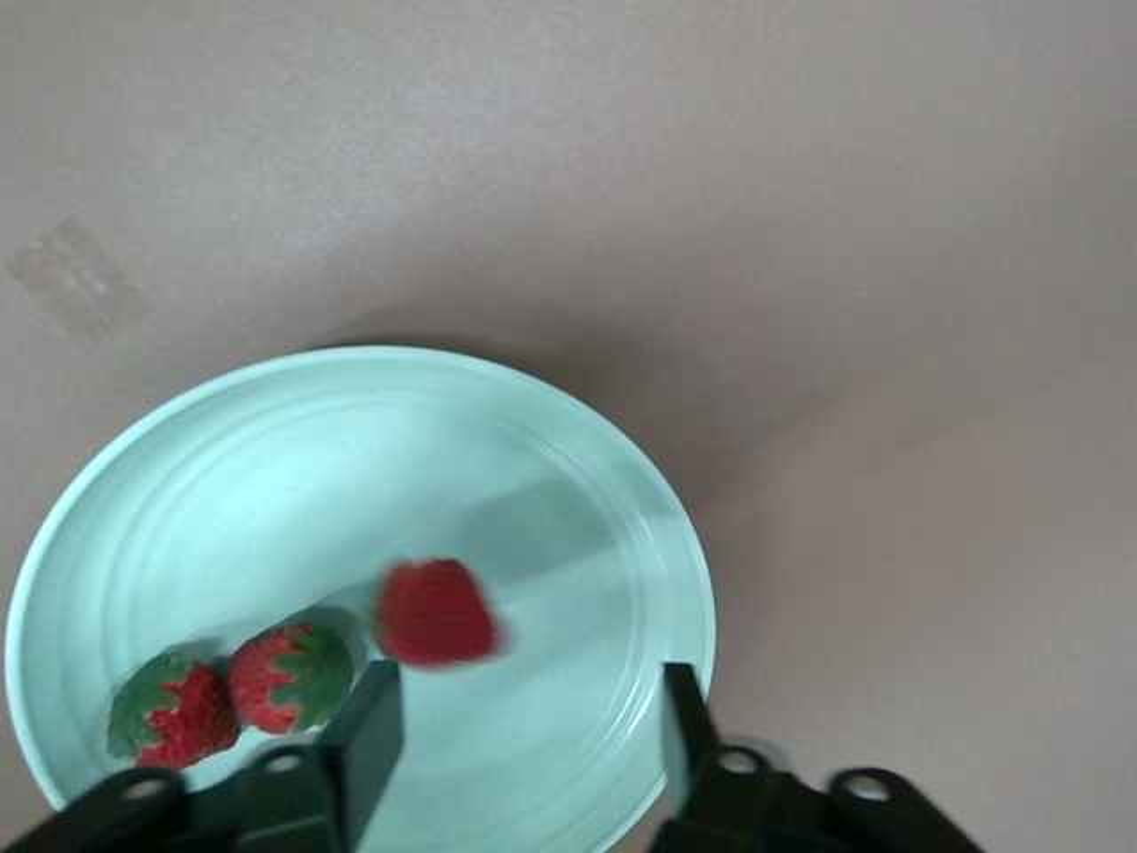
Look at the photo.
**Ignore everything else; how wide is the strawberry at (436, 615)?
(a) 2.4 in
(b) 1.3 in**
b

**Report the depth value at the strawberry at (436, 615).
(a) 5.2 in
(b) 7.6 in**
b

